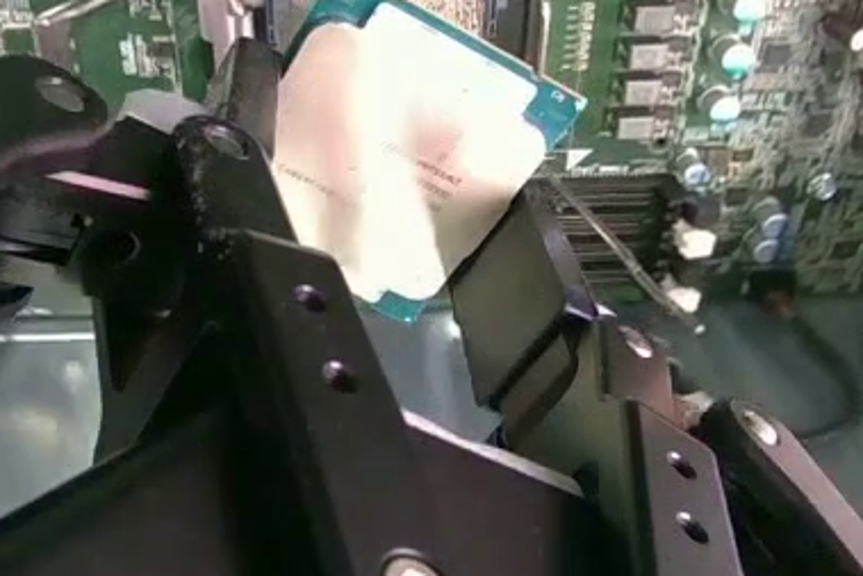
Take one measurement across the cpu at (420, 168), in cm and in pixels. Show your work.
Actual span ≈ 4.3 cm
Edge pixels: (278, 85), (500, 215)
Span in the image = √((500 - 278)² + (215 - 85)²) = 257 px
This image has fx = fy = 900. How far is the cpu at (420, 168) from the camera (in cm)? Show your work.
Depth = focal length × actual span / span in the image = 900 × 4.3 / 257 = 15.1 cm
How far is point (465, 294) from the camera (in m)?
0.152
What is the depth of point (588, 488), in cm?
9.5
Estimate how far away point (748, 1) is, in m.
0.225
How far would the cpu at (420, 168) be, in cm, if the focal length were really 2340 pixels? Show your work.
Depth = focal length × actual span / span in the image = 2340 × 4.3 / 257 = 39.2 cm
